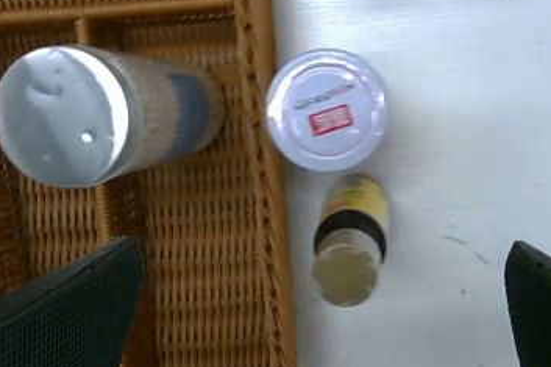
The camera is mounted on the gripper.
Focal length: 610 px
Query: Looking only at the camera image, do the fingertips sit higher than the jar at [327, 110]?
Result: no
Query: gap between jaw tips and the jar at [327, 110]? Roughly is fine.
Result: 0.16 m
